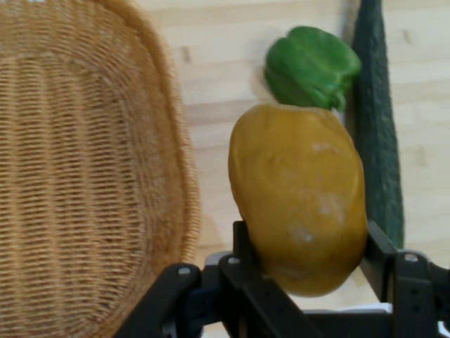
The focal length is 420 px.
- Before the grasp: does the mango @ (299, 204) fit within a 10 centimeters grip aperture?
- Yep.
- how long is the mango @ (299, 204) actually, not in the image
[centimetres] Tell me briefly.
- Roughly 8 centimeters at its longest.
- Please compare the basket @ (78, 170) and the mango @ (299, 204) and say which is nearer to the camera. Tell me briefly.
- Should be the mango.
